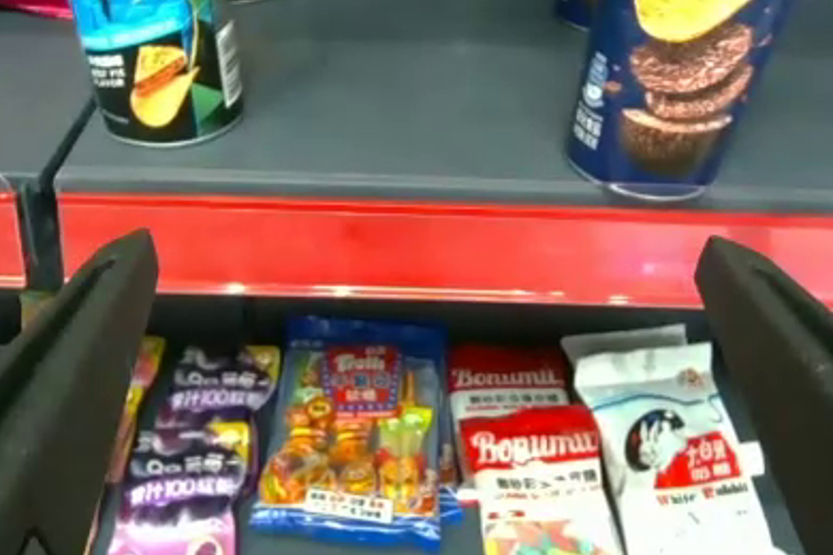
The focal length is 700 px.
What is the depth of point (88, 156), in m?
0.301
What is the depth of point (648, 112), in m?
0.260
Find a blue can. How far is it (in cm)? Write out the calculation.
Position in the image: (678, 41)
Opposite edges: (597, 11), (767, 54)
Apparent size = √((767 - 597)² + (54 - 11)²) = 175 px
Real size ≈ 6.1 cm
Depth = focal length · real size / apparent size = 700 · 6.1 / 175 = 24.4 cm
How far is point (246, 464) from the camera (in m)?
0.636
